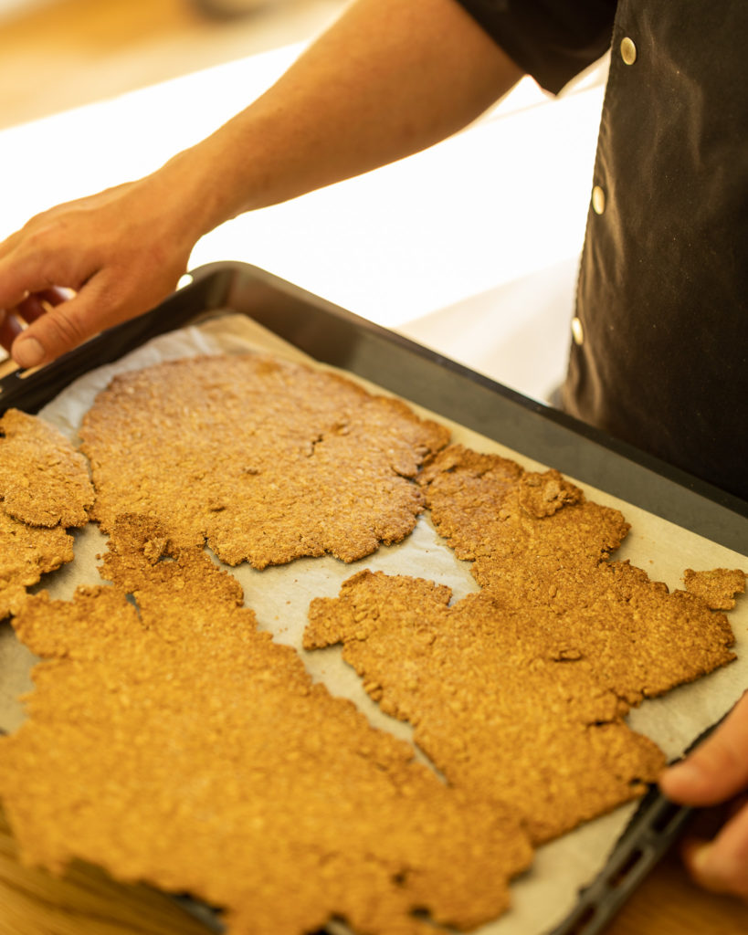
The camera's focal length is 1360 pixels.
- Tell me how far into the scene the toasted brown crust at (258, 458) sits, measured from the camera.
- 76.9 centimetres
